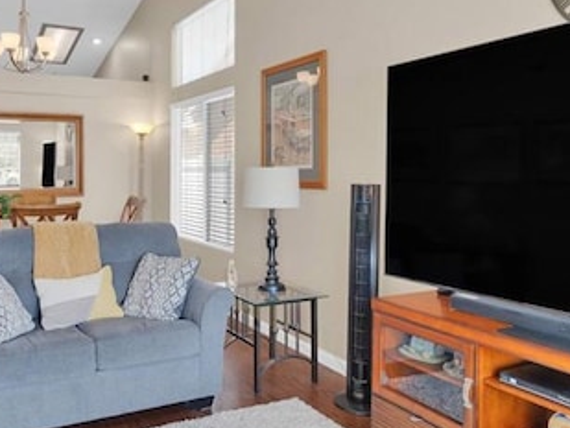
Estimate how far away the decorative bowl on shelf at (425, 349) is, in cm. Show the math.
Endpoints: (401, 343), (449, 360)
Real size ~ 20.8 cm
Size in the image = sqrt((449 - 401)**2 + (360 - 343)**2) = 51 px
Focal length ~ 550 px
Distance = focal length * real size / size in the image = 550 * 20.8 / 51 = 224.3 cm
